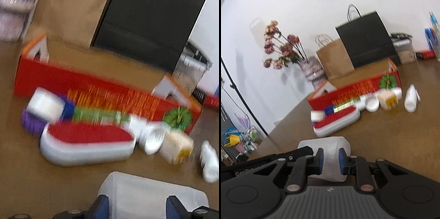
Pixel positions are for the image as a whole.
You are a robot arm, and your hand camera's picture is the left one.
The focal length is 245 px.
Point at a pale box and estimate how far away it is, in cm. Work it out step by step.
Position in the image: (177, 147)
Edges: (162, 142), (191, 153)
Size in the image = √((191 - 162)² + (153 - 142)²) = 31 px
Physical size ≈ 5.1 cm
Depth = focal length × physical size / size in the image = 245 × 5.1 / 31 = 40.3 cm
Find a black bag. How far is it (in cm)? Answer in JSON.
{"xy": [152, 11], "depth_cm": 63.9}
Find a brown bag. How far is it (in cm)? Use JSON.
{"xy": [75, 4], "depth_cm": 62.9}
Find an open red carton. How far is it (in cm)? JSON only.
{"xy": [104, 90], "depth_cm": 38.5}
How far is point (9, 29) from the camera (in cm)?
59.7
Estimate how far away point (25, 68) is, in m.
0.333
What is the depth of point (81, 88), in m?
0.374
